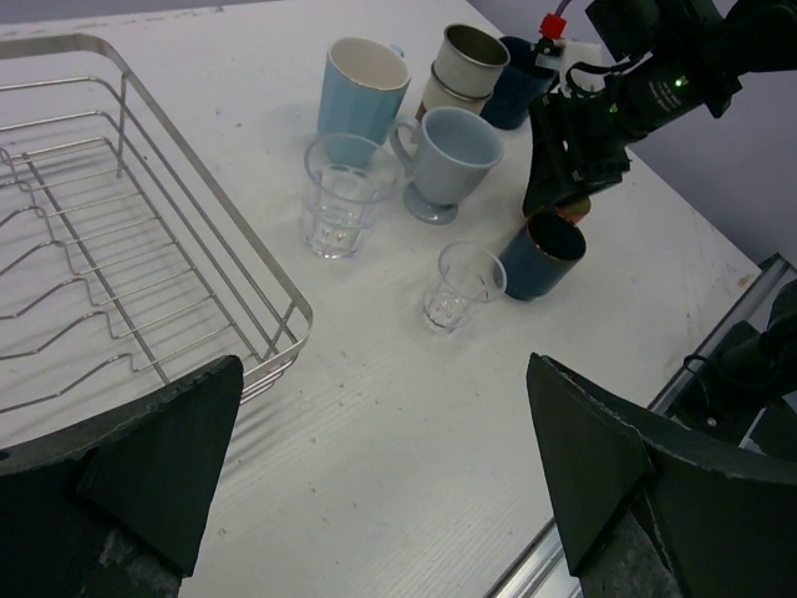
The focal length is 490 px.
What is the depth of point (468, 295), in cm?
44.9
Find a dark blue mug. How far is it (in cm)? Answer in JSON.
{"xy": [524, 80], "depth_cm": 61.2}
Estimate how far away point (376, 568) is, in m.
0.335
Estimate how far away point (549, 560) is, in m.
0.370
